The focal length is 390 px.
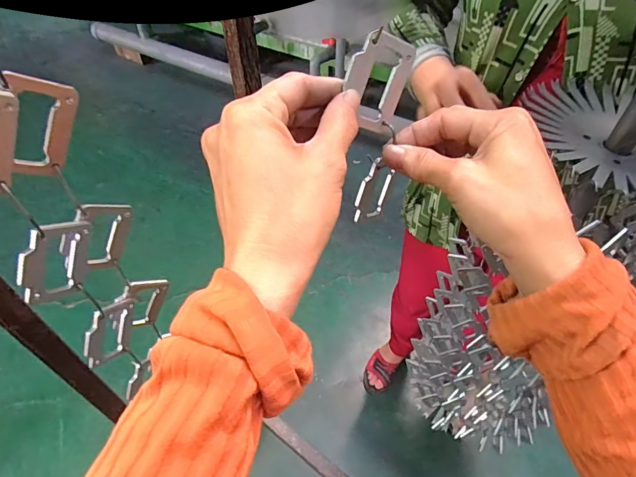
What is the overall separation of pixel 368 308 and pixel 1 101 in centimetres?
140.8

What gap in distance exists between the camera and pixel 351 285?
5.271ft

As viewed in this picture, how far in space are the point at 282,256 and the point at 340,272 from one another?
1.48 m

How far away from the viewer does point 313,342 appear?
142.7 cm

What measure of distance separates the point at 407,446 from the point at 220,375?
1243 mm

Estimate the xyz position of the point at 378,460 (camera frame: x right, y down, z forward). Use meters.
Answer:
(0.190, 0.686, 1.201)

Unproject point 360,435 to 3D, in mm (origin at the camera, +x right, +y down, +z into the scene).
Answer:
(137, 627, 1245)

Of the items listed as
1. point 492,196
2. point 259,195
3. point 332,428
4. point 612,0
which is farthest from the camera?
point 332,428

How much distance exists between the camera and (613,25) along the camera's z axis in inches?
15.07

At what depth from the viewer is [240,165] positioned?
6.80 inches

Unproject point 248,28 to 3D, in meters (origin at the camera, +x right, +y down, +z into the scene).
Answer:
(-0.086, -0.265, 0.508)

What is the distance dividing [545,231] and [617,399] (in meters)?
0.09

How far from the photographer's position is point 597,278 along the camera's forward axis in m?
0.18

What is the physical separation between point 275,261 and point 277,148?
1.95 inches

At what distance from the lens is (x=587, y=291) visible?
6.92 inches

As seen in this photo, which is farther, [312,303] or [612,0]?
[312,303]

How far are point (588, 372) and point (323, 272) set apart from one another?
1.44 m

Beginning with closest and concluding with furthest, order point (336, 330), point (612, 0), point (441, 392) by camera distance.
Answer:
1. point (612, 0)
2. point (441, 392)
3. point (336, 330)

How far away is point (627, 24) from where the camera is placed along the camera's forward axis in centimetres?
37.5

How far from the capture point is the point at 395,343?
1301mm

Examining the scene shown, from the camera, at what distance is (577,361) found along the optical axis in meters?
0.19

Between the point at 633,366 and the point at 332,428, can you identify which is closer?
the point at 633,366

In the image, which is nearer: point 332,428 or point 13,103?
point 13,103
